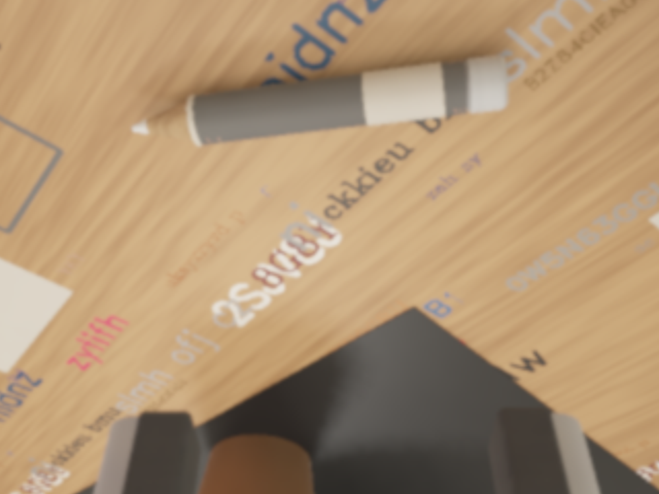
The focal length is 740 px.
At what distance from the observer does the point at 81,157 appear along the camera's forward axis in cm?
22.6

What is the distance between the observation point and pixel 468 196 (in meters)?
0.233

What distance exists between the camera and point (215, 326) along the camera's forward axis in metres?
0.283

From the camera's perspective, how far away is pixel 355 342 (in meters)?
0.287

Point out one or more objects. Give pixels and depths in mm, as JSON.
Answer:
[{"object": "marker", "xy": [336, 101], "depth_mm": 194}]

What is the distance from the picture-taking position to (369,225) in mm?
243

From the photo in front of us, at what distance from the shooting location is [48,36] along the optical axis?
7.77 inches

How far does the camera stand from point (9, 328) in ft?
0.945

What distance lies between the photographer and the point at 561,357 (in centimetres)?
29.1

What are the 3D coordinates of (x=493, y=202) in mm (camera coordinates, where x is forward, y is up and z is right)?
(234, 14, 51)
